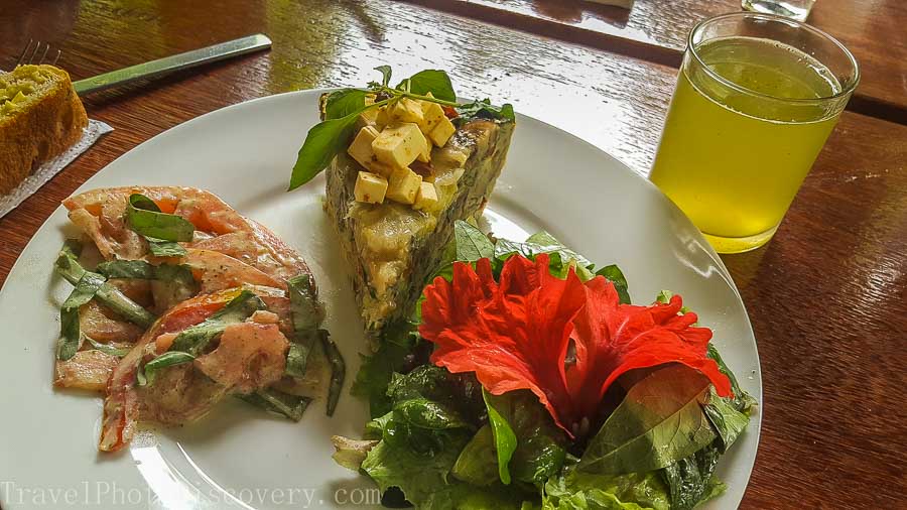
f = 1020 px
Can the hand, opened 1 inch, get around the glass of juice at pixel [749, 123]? nope
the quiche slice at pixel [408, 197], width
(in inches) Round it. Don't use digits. two inches
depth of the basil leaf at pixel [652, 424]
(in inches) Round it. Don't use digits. twelve inches
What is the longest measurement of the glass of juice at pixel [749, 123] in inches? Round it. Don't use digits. four inches
